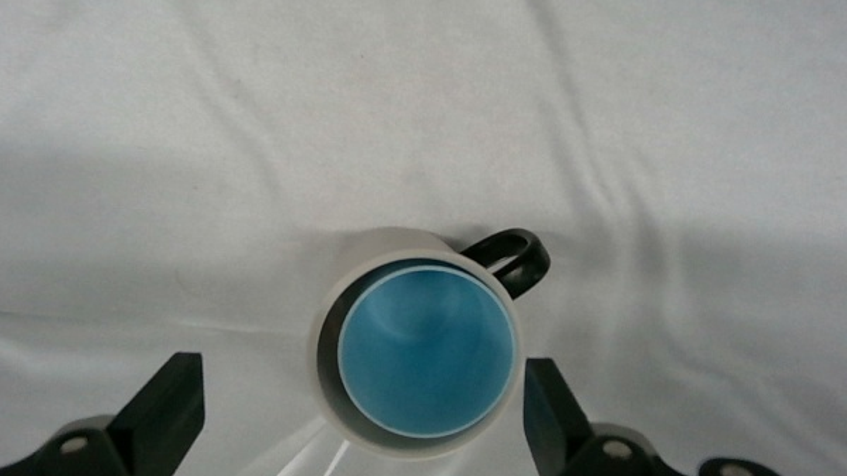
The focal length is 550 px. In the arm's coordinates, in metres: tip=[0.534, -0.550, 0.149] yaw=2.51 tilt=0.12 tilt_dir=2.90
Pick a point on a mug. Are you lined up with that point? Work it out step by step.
Mug: at (415, 356)
Spot straight below the gripper: (358, 319)
Offset right in the image ≈ 0.031 m
Offset up in the image ≈ -0.038 m
Image right, in the arm's axes = (cos(yaw), sin(yaw)) = (cos(2.51), sin(2.51)) = (-0.807, 0.590)
Image up, in the arm's axes = (-sin(yaw), cos(yaw)) = (-0.590, -0.807)
Move = offset right · image right + offset up · image up = 0.031 · (-0.807, 0.590) + (-0.038) · (-0.590, -0.807) = (-0.003, 0.049) m
Goal = tip + move = (0.534, -0.550) + (-0.003, 0.049) = (0.531, -0.501) m
Distance to move = √((-0.003)² + 0.049²) = 0.049 m
Lined up (within 0.02 m)? 0.049 ≥ 0.02, so no
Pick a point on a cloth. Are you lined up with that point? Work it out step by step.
Cloth: at (236, 50)
Spot straight below the gripper: (358, 319)
Offset right in the image ≈ -0.062 m
Offset up in the image ≈ 0.127 m
Image right, in the arm's axes = (cos(yaw), sin(yaw)) = (cos(2.51), sin(2.51)) = (-0.807, 0.590)
Image up, in the arm's axes = (-sin(yaw), cos(yaw)) = (-0.590, -0.807)
Move = offset right · image right + offset up · image up = -0.062 · (-0.807, 0.590) + 0.127 · (-0.590, -0.807) = (-0.025, -0.139) m
Goal = tip + move = (0.534, -0.550) + (-0.025, -0.139) = (0.509, -0.689) m
Distance to move = √((-0.025)² + (-0.139)²) = 0.141 m
Lined up (within 0.02 m)? 0.141 ≥ 0.02, so no
